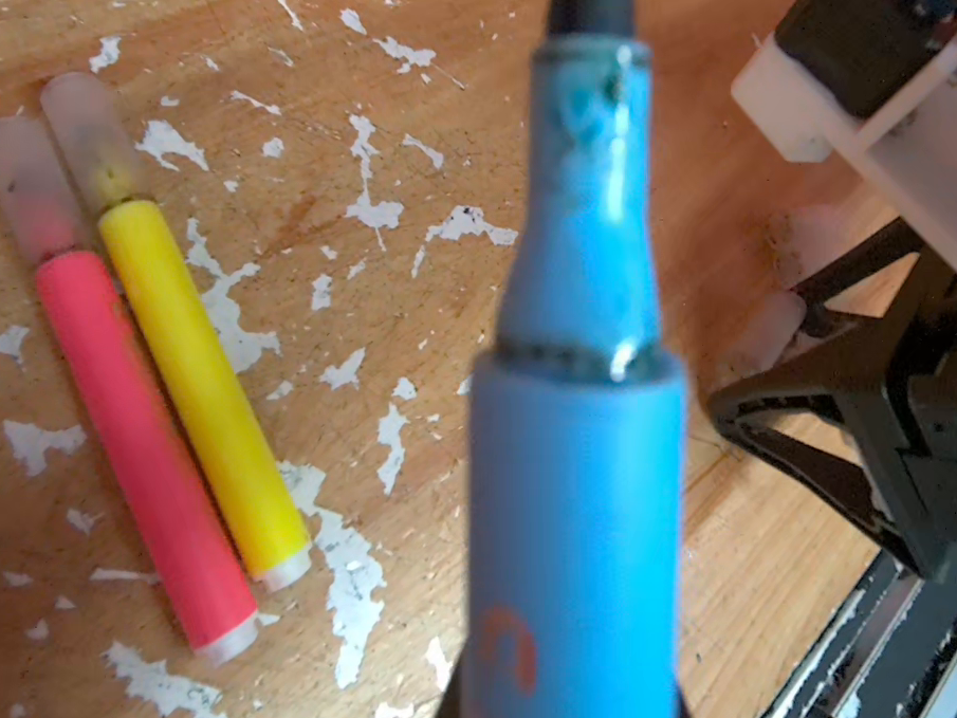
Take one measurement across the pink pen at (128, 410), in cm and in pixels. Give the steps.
Real span ≈ 13.6 cm
Opposite edges: (0, 119), (236, 654)
Span in pixels = sqrt((236 - 0)^2 + (654 - 119)^2) = 585 px
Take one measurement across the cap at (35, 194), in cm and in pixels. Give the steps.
Real span ≈ 3.5 cm
Opposite edges: (1, 118), (62, 252)
Span in pixels = sqrt((62 - 1)^2 + (252 - 118)^2) = 147 px
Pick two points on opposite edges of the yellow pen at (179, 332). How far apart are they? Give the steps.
Real span ≈ 13.4 cm
Opposite edges: (65, 74), (291, 583)
Span in pixels = sqrt((291 - 65)^2 + (583 - 74)^2) = 557 px
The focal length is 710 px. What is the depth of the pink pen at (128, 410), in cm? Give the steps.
Distance = focal length * real span / span in pixels = 710 * 13.6 / 585 = 16.5 cm
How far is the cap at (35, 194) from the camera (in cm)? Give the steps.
Distance = focal length * real span / span in pixels = 710 * 3.5 / 147 = 16.9 cm
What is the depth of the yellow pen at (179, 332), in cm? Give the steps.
Distance = focal length * real span / span in pixels = 710 * 13.4 / 557 = 17.1 cm
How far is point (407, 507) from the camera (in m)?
0.203
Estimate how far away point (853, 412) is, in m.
0.180
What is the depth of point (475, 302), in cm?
22.9
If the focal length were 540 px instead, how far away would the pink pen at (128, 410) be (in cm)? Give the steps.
Distance = focal length * real span / span in pixels = 540 * 13.6 / 585 = 12.6 cm
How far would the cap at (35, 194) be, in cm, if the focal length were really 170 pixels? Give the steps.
Distance = focal length * real span / span in pixels = 170 * 3.5 / 147 = 4.0 cm
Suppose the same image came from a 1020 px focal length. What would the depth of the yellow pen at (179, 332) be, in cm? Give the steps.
Distance = focal length * real span / span in pixels = 1020 * 13.4 / 557 = 24.5 cm
